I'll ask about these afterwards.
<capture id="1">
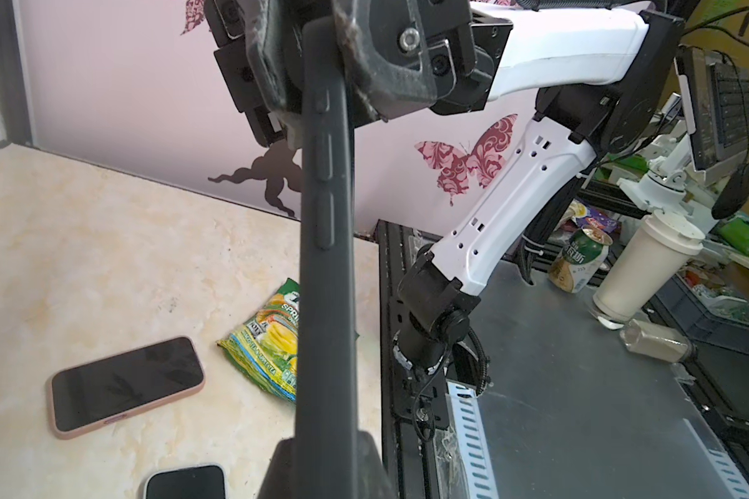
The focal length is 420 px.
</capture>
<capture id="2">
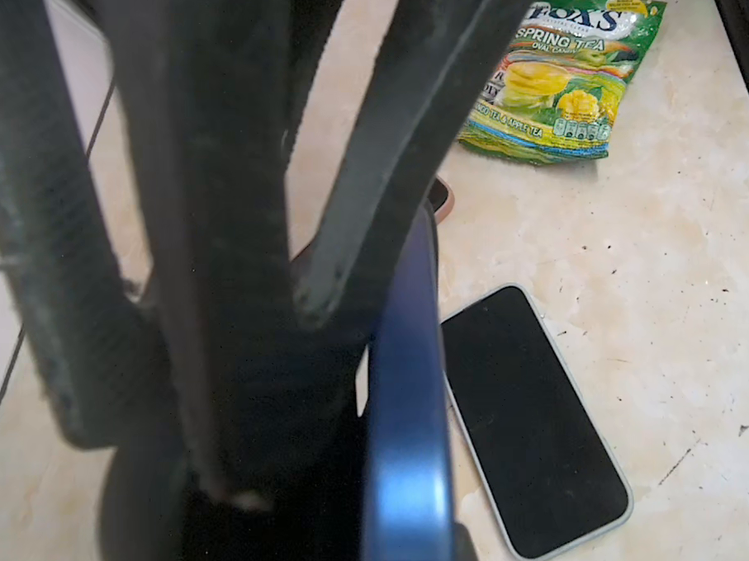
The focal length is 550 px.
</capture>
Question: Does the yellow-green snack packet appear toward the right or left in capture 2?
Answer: right

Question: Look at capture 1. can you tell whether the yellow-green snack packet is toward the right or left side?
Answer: left

